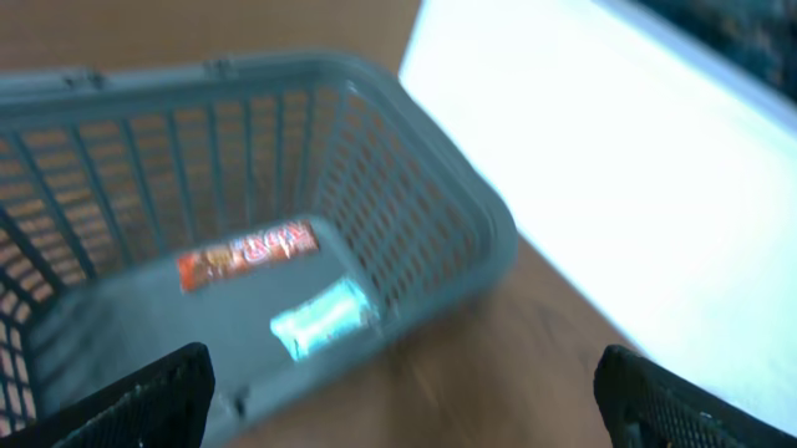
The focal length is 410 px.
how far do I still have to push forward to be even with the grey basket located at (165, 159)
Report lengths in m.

0.312 m

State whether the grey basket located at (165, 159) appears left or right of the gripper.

left

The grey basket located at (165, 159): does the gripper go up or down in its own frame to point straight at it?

down

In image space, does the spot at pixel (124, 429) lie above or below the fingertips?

below

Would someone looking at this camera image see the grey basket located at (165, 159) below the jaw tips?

no

